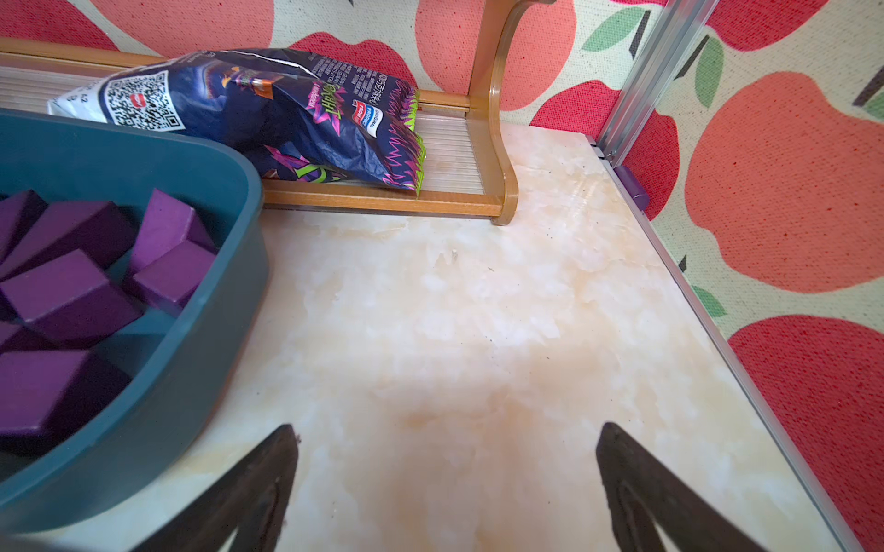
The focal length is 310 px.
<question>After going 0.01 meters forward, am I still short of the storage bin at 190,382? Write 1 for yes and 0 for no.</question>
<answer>1</answer>
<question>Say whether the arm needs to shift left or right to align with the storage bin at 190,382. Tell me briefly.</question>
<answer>Compared with the jaws, the storage bin at 190,382 is off to the left.</answer>
